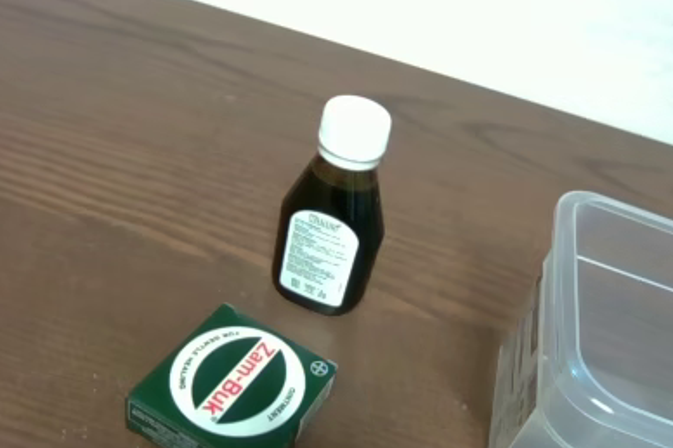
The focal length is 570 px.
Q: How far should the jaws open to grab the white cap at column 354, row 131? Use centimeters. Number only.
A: 2.9
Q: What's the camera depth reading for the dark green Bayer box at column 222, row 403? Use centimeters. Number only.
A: 23.0
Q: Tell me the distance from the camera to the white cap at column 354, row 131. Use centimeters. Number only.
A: 24.1
